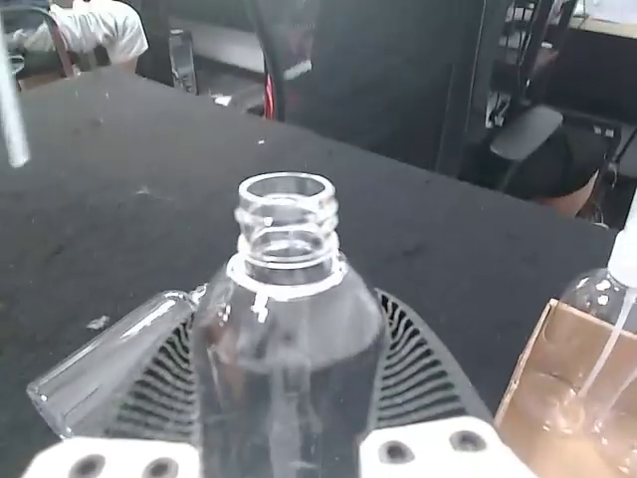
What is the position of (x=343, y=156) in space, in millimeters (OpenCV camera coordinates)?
(33, -80, 475)

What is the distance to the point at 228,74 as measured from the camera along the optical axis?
252.5 cm

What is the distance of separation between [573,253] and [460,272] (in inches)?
3.90

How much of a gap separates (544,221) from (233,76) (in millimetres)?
2397

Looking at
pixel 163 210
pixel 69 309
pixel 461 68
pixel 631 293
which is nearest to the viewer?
pixel 631 293

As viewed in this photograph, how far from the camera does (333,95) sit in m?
0.768

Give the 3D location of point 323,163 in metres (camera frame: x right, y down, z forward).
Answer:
(0.012, -0.071, 0.463)

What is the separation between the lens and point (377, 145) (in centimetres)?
75.2

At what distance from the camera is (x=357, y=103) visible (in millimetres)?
740

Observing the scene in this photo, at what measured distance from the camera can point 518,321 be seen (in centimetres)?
30.0

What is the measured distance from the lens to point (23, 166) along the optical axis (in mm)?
438

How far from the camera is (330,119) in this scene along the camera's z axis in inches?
31.28

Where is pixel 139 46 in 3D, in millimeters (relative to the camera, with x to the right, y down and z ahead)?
(-587, -633, 1544)

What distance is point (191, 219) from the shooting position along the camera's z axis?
376 mm

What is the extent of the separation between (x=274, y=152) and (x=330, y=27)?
338 millimetres

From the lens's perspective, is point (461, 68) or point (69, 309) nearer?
point (69, 309)

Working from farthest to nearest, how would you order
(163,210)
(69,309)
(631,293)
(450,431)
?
1. (163,210)
2. (69,309)
3. (631,293)
4. (450,431)

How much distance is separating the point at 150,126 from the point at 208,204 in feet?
0.592

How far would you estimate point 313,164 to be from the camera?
46.1 centimetres

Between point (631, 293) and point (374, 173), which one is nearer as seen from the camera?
point (631, 293)

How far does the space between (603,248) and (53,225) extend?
442 mm

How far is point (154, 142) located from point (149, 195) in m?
0.108

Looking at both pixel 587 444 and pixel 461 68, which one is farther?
pixel 461 68
